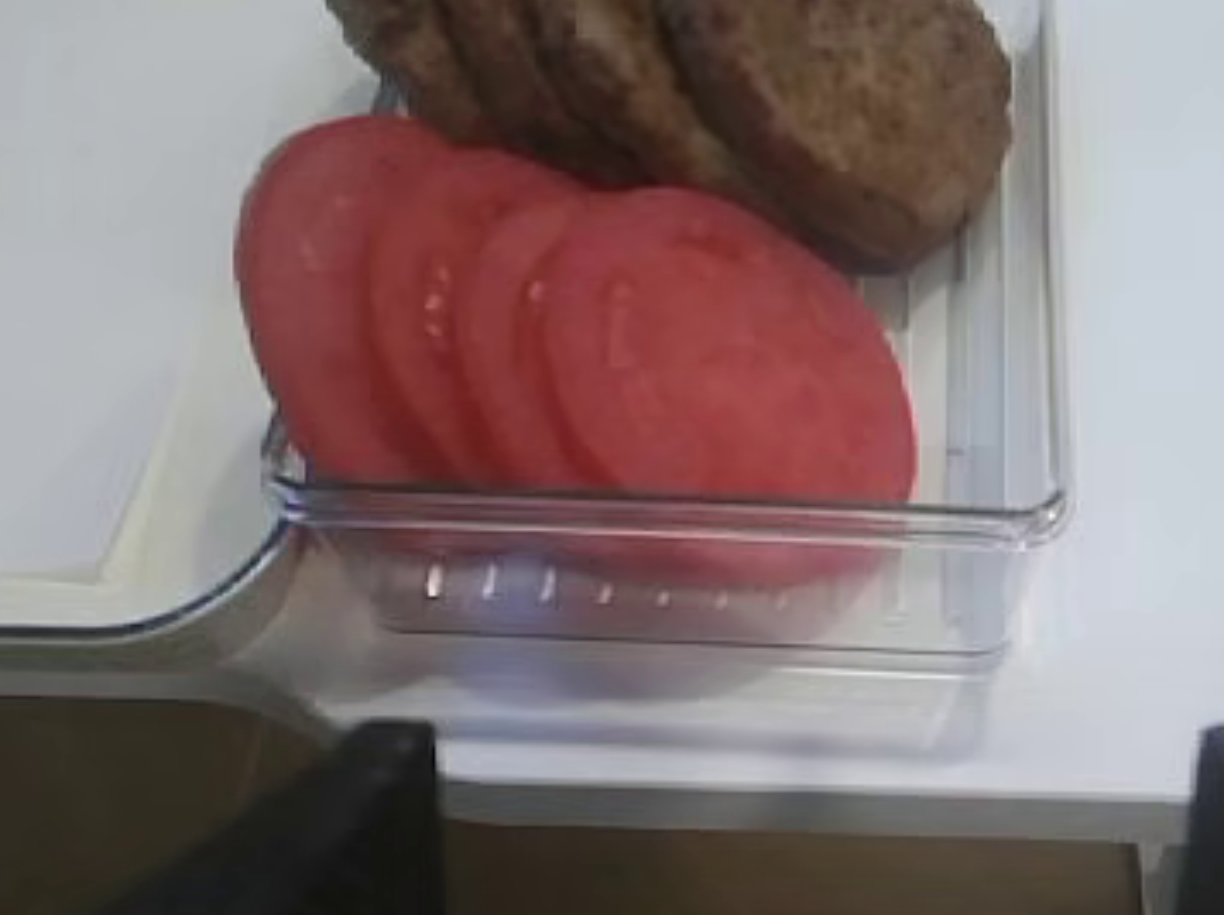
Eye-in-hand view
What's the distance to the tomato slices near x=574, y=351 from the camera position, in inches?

The tomato slices near x=574, y=351 sits about 11.3 in away.

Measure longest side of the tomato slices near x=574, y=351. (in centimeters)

It measures roughly 12.4 cm.

